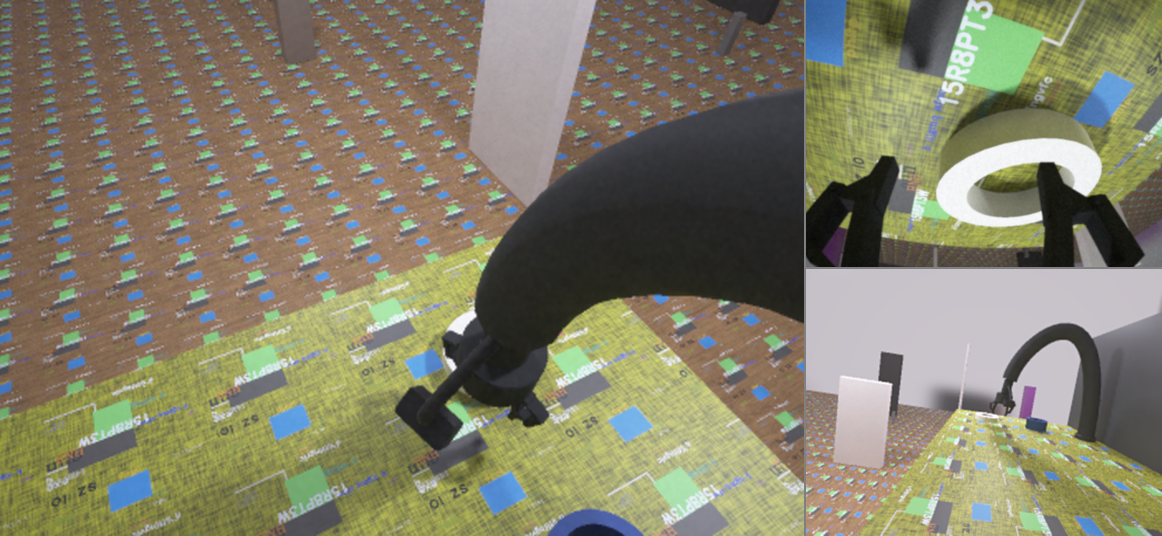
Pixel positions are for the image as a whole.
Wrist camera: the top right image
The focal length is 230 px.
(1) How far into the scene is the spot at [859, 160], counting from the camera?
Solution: It's about 156 millimetres away.
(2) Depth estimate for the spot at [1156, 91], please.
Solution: 128 millimetres, roughly.
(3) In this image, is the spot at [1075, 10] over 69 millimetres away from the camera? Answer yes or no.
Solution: Yes.
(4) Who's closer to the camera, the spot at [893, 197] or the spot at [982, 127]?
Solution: The spot at [982, 127] is in front.
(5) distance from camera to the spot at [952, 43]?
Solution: Depth: 99 millimetres.
